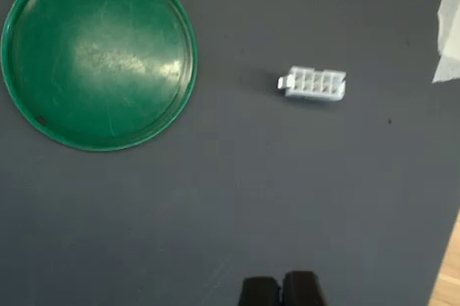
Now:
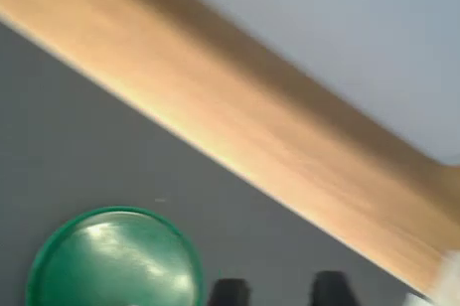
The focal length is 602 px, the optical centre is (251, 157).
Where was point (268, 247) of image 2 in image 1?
out of view
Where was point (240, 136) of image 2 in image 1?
out of view
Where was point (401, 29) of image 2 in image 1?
out of view
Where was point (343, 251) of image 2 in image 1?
out of view
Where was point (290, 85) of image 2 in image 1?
out of view
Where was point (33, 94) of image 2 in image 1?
out of view
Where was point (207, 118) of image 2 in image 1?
out of view
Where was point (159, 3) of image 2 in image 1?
out of view
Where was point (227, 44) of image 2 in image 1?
out of view
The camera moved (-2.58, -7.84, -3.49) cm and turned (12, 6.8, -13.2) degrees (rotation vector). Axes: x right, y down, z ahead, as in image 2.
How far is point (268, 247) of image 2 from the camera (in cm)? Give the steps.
In image 1: out of view, so can't triangulate
Depth: about 34.4 cm
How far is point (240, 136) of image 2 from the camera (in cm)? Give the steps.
In image 1: out of view, so can't triangulate
Depth: about 35.1 cm
